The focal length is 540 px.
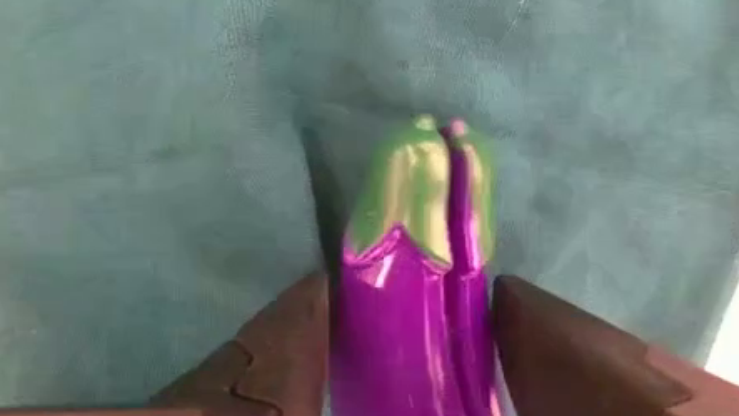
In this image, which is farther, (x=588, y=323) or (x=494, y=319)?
(x=494, y=319)

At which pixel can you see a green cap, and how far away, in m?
(412, 197), 0.098 m

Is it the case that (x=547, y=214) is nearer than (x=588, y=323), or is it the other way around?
(x=588, y=323)

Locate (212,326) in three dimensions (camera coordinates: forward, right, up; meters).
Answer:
(0.122, -0.036, -0.027)

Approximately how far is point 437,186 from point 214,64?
2.04 inches

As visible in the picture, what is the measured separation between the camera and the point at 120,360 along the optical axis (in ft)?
0.410

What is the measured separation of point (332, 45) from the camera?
0.108 m

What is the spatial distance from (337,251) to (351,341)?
0.74 inches

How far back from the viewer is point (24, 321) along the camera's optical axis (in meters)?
0.124

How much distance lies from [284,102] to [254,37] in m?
0.014

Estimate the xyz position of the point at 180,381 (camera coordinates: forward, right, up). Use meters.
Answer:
(0.064, -0.023, -0.021)

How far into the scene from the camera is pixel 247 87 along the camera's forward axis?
11.0 centimetres

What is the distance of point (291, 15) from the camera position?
107 millimetres

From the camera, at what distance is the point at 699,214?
0.383 ft

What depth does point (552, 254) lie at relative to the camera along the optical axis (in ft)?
0.385

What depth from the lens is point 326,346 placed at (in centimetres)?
9.6

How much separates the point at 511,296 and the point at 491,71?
4.4cm
